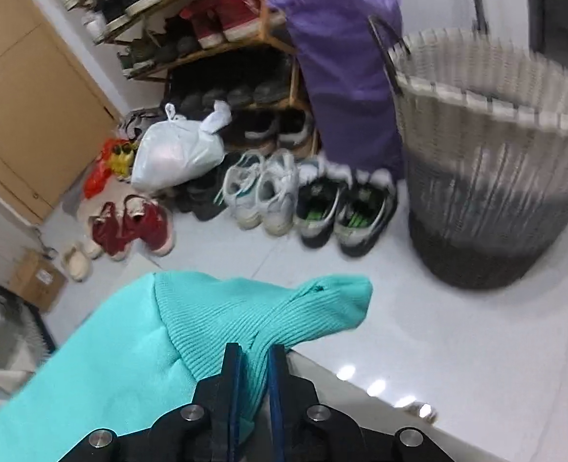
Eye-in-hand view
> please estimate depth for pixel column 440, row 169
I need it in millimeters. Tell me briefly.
Close to 420 mm.
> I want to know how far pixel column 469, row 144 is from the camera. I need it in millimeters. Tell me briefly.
Depth: 348 mm.
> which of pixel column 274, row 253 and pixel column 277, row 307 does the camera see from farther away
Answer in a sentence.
It would be pixel column 274, row 253.
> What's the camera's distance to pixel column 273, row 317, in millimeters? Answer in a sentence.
It's roughly 124 mm from the lens.
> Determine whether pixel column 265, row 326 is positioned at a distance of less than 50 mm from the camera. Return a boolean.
False
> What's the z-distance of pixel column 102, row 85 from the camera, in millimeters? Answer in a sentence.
The depth is 1528 mm.
